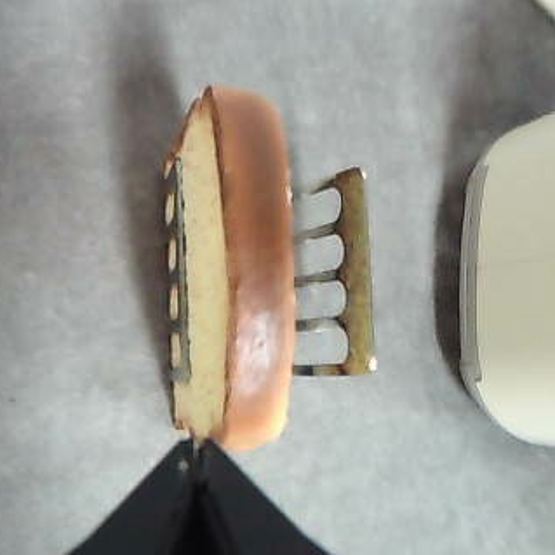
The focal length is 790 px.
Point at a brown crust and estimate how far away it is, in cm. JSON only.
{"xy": [254, 166], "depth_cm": 20.1}
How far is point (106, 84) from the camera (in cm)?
33.8
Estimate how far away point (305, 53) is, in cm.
36.8
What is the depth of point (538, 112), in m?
0.41
